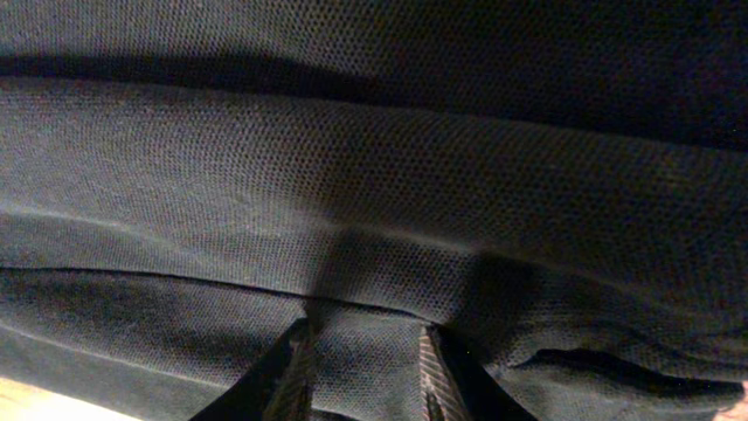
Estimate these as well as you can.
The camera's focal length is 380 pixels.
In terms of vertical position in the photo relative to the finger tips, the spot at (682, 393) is further down.
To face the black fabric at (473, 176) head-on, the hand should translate 2 cm right and 5 cm up.
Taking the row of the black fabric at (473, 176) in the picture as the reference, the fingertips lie below it.
